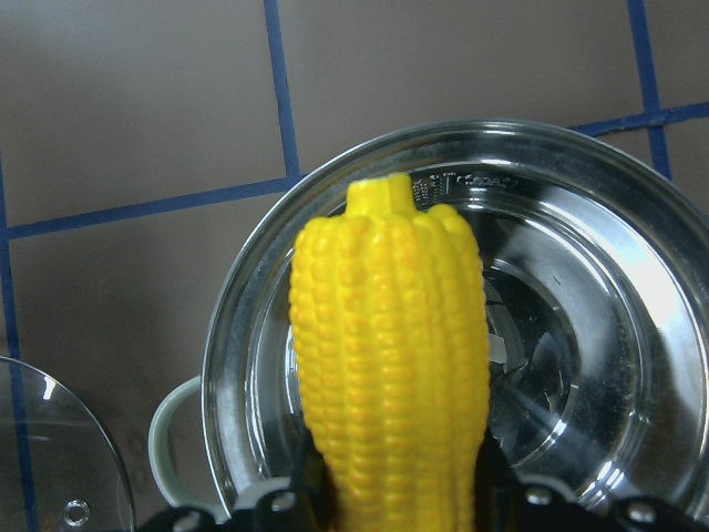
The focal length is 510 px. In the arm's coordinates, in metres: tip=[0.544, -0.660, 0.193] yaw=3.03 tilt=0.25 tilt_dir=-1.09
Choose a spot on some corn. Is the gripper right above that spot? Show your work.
Corn: pixel (388, 299)
Going straight down, the gripper lands at: (395, 452)
Offset right in the image ≈ 0.003 m
Offset up in the image ≈ 0.047 m
Image right, in the arm's axes = (cos(yaw), sin(yaw)) = (cos(3.03), sin(3.03)) = (-0.994, 0.111)
Image up, in the arm's axes = (-sin(yaw), cos(yaw)) = (-0.111, -0.994)
Move = offset right × image right + offset up × image up = 0.003 × (-0.994, 0.111) + 0.047 × (-0.111, -0.994) = (-0.008, -0.046) m
New position = tip + move = (0.544, -0.660) + (-0.008, -0.046) = (0.536, -0.706) m
Distance to move = √((-0.008)² + (-0.046)²) = 0.047 m
Lined up (within 0.02 m)? 0.047 ≥ 0.02, so no
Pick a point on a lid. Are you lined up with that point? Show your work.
Lid: pixel (62, 481)
Going straight down, the gripper lands at: (395, 452)
Offset right in the image ≈ -0.276 m
Offset up in the image ≈ -0.076 m
Image right, in the arm's axes = (cos(yaw), sin(yaw)) = (cos(3.03), sin(3.03)) = (-0.994, 0.111)
Image up, in the arm's axes = (-sin(yaw), cos(yaw)) = (-0.111, -0.994)
Move = offset right × image right + offset up × image up = -0.276 × (-0.994, 0.111) + (-0.076) × (-0.111, -0.994) = (0.283, 0.045) m
New position = tip + move = (0.544, -0.660) + (0.283, 0.045) = (0.827, -0.615) m
Distance to move = √(0.283² + 0.045²) = 0.287 m
Lined up (within 0.02 m)? 0.287 ≥ 0.02, so no
